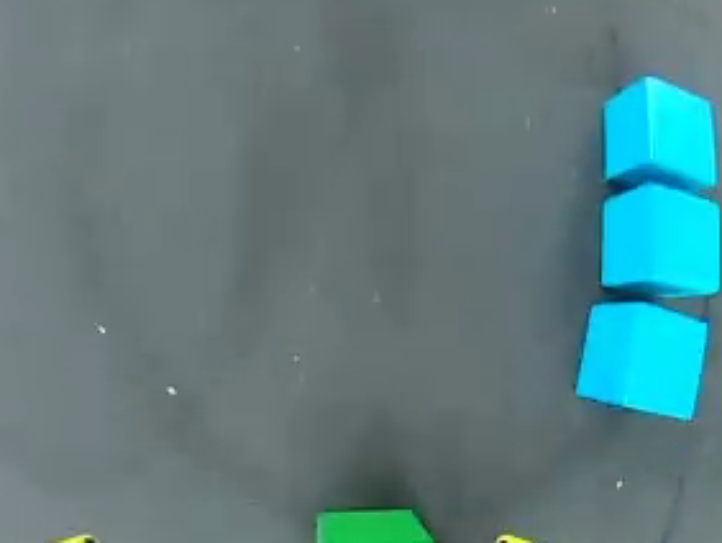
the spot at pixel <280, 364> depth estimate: 0.155m
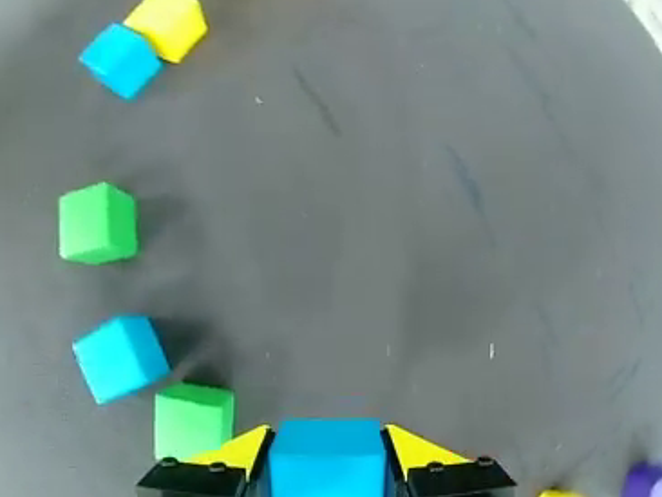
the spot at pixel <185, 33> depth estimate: 0.183m
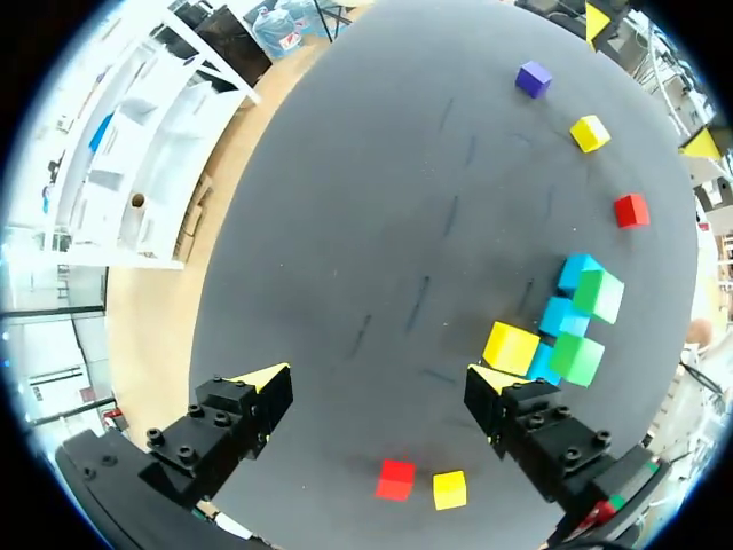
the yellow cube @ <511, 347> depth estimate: 0.145m
